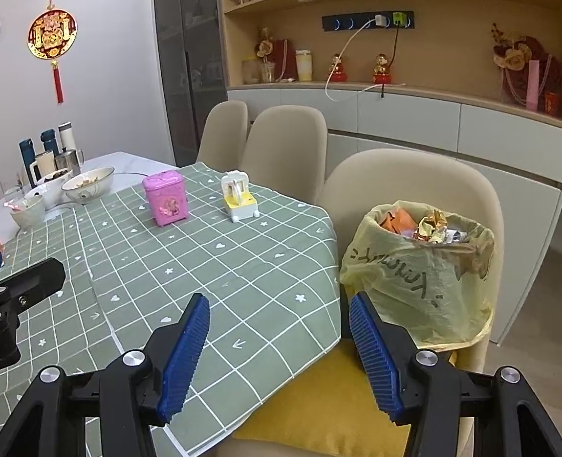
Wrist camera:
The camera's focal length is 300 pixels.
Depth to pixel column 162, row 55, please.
About 1.91 m.
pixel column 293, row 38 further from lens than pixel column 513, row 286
Yep.
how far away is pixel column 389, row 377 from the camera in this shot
About 0.07 m.
